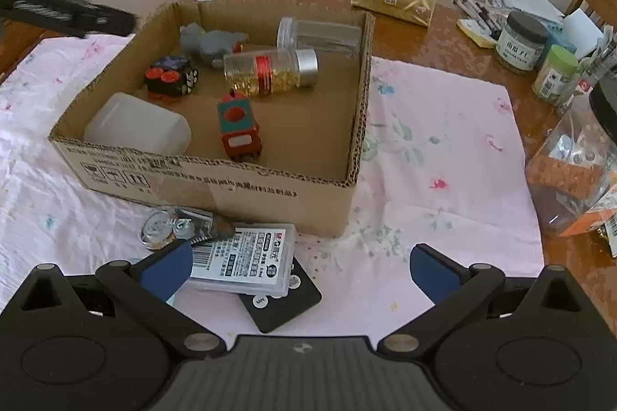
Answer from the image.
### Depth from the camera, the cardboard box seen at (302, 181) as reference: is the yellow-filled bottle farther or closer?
Farther.

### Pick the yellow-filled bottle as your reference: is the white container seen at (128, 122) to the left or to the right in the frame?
Left.

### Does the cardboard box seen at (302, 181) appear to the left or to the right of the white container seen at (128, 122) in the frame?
Right.

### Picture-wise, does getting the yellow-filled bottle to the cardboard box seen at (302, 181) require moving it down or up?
Down.

